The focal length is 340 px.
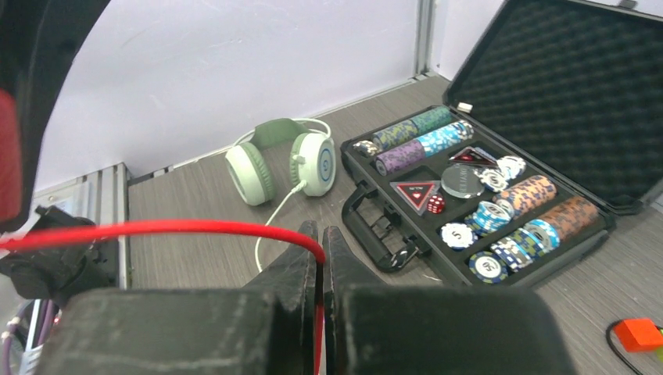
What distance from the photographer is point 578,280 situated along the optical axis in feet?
1.343

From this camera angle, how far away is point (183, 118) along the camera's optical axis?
0.695 meters

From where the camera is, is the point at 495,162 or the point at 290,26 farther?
the point at 290,26

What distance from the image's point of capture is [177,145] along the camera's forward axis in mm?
726

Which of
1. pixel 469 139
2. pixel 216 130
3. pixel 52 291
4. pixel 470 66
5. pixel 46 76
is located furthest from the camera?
pixel 216 130

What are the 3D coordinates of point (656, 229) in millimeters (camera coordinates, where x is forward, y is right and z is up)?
(445, 437, -50)

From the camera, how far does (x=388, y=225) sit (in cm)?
47.0

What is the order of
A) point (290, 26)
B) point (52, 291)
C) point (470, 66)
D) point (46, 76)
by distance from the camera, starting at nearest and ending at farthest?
point (46, 76)
point (52, 291)
point (470, 66)
point (290, 26)

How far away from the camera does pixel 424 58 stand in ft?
2.734

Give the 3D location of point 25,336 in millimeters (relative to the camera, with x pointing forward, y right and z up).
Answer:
(447, -402, -193)

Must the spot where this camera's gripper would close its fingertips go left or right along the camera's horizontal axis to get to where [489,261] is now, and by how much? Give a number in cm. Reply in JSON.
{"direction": "right", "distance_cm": 19.0}

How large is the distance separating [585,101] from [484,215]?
216mm

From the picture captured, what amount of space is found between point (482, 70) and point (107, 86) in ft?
2.163

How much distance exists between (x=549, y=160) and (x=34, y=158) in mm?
555

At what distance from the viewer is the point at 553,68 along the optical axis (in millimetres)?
489

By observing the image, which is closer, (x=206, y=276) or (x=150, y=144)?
(x=206, y=276)

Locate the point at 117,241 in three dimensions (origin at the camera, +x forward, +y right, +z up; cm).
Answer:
(54.1, -33.8, -8.0)

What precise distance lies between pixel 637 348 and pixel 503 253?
152mm

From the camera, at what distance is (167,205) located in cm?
59.2

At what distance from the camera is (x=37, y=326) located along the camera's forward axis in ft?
1.491

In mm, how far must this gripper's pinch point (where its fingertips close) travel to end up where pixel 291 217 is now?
392

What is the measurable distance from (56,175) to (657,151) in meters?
0.958

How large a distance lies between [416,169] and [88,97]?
1.909ft

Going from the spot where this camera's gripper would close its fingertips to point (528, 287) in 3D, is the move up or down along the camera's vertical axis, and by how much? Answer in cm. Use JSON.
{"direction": "down", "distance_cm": 8.8}

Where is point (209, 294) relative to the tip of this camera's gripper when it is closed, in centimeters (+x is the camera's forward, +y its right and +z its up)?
(-11.5, -0.9, 0.8)

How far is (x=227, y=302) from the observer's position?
0.034 meters

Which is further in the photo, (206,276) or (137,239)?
(137,239)
